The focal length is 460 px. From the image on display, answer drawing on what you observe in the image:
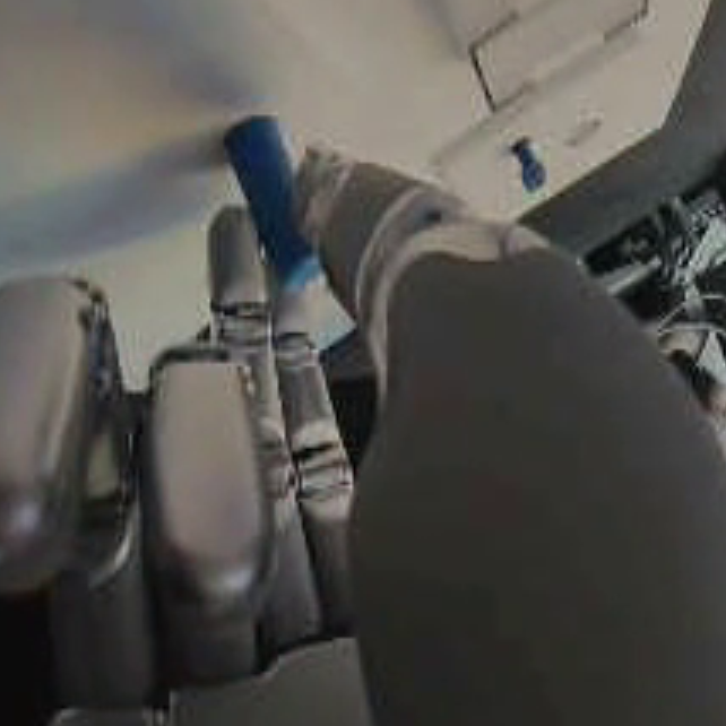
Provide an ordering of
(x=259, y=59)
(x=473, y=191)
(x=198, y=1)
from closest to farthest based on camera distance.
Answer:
(x=198, y=1) → (x=259, y=59) → (x=473, y=191)

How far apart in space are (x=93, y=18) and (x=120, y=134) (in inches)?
1.27

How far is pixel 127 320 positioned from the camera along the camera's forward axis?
0.20m

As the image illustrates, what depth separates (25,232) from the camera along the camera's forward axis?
0.382 feet

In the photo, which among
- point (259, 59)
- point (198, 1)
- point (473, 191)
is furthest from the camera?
point (473, 191)

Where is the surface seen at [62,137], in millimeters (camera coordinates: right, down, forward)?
(-78, -46, 100)

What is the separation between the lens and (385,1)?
11.5cm

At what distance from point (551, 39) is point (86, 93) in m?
0.14

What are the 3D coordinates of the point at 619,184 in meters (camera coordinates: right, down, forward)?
(0.245, -0.139, 0.385)

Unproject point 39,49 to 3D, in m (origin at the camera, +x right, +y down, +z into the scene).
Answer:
(-0.072, -0.055, 0.078)

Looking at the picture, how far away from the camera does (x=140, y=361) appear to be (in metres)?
0.24

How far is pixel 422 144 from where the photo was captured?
0.621 ft

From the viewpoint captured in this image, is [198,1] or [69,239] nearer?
[198,1]

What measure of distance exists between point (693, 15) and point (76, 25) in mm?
260

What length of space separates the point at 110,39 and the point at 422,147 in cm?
13.4

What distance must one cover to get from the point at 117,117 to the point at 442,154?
14.3 centimetres

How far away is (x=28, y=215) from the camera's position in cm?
11.2

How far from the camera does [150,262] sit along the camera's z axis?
0.17 meters

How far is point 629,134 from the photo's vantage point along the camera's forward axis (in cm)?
27.4

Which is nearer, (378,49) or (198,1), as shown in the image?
(198,1)

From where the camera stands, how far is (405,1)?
11.8 centimetres

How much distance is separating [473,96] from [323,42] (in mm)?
80
